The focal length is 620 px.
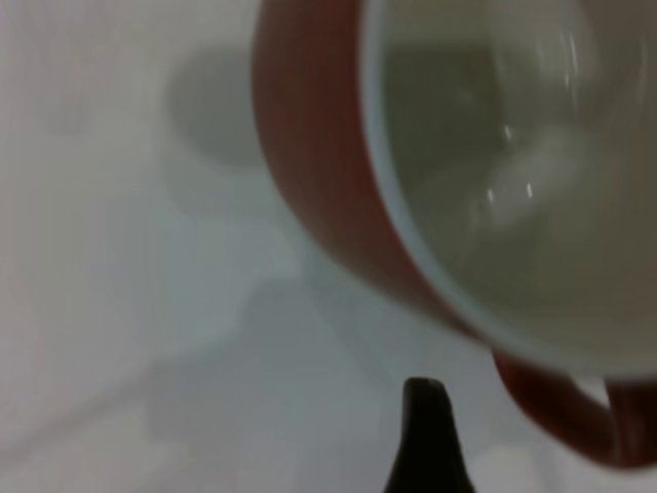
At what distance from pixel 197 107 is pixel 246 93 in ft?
0.041

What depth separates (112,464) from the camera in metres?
0.170

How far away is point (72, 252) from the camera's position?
15.5cm

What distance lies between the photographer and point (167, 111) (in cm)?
15.2

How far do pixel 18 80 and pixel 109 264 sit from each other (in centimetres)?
4.7

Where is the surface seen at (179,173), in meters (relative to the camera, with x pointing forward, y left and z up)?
(0.155, 0.036, 0.020)

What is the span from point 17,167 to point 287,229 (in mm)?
66

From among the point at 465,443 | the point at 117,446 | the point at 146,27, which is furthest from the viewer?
the point at 465,443

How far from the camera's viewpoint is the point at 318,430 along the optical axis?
7.09 inches

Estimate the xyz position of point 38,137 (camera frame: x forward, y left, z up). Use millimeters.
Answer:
(147, 66, 27)

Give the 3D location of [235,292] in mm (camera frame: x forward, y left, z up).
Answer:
(165, 23, -11)

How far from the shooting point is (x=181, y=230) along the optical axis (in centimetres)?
15.9

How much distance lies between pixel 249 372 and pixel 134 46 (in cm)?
8.8

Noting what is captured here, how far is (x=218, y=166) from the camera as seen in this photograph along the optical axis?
15.7cm

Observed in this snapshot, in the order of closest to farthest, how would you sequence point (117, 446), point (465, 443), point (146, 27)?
1. point (146, 27)
2. point (117, 446)
3. point (465, 443)

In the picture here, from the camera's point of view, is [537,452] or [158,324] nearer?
[158,324]

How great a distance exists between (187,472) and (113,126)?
0.313ft

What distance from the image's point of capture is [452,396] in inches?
7.33

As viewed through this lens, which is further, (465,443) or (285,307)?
(465,443)

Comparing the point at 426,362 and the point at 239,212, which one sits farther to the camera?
the point at 426,362

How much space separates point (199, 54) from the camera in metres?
0.150

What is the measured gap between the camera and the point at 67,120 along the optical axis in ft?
0.485

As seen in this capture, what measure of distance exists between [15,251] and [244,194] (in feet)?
0.186
